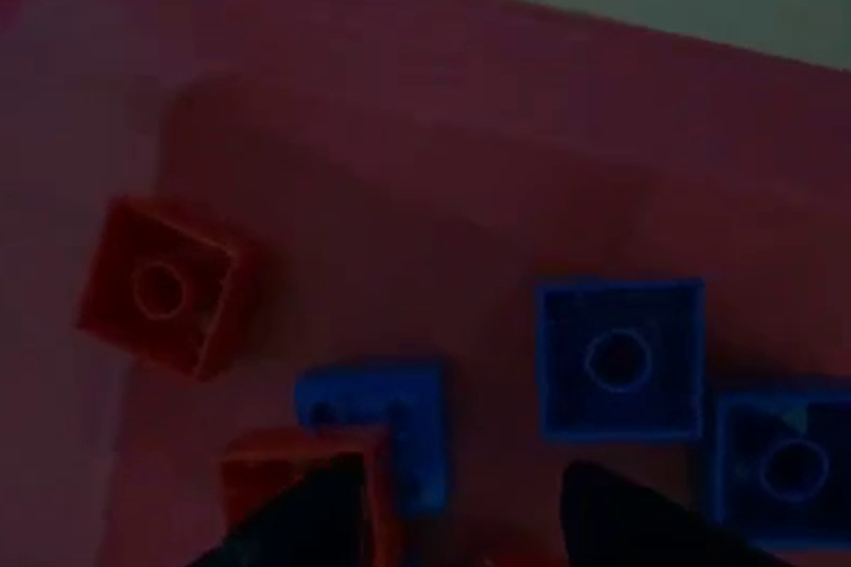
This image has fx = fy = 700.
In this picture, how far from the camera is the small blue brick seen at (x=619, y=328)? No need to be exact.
Estimated at 14 centimeters.
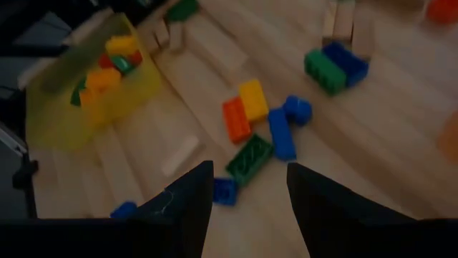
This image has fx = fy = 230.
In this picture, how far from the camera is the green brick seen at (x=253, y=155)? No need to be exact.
Estimated at 30 centimeters.
